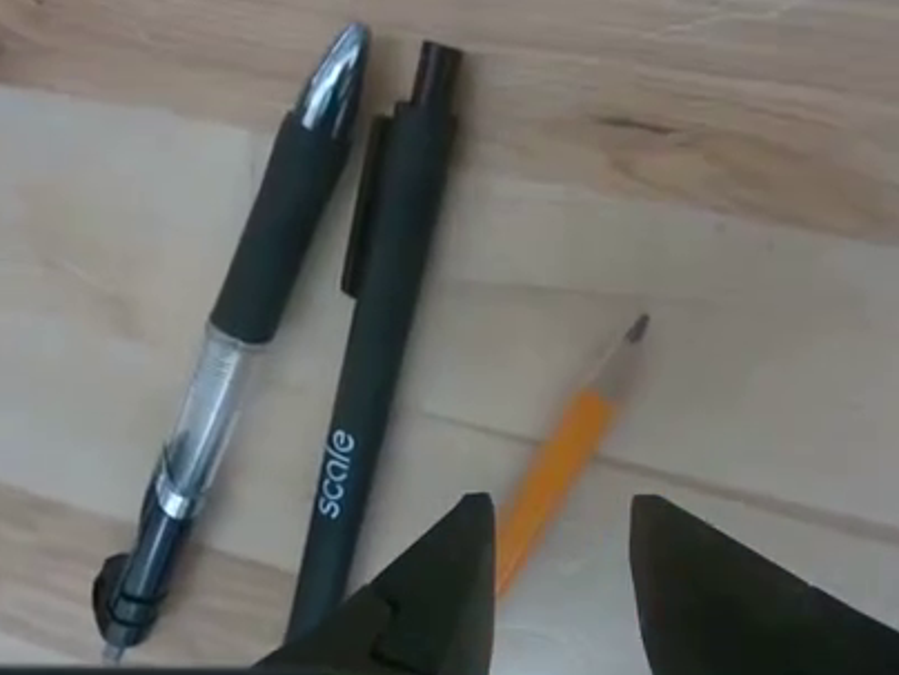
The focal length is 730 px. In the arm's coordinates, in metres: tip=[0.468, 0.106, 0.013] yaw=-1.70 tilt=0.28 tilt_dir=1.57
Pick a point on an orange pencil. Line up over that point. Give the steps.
Orange pencil: pixel (566, 460)
Where the gripper would land: (581, 466)
Error right in the image ≈ -0.003 m
Error up in the image ≈ 0.001 m
Image right, in the arm's axes = (cos(yaw), sin(yaw)) = (cos(-1.70), sin(-1.70)) = (-0.129, -0.992)
Image up, in the arm's axes = (-sin(yaw), cos(yaw)) = (0.992, -0.129)
Move = error right × image right + error up × image up = -0.003 × (-0.129, -0.992) + 0.001 × (0.992, -0.129) = (0.001, 0.003) m
Target = tip + move = (0.468, 0.106) + (0.001, 0.003) = (0.469, 0.109) m
Distance to move = √(0.001² + 0.003²) = 0.003 m
Lined up already (within 0.02 m)? 0.003 < 0.02, so yes
